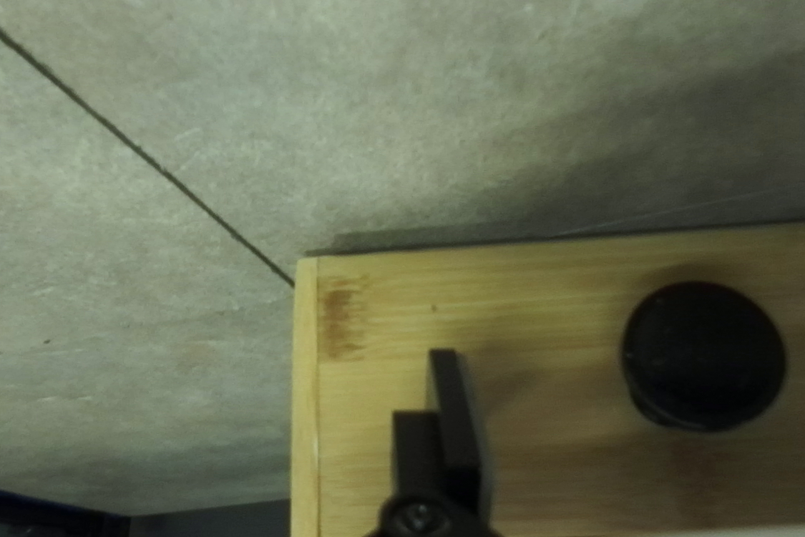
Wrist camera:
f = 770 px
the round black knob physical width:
3 cm.
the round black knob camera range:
16 cm.
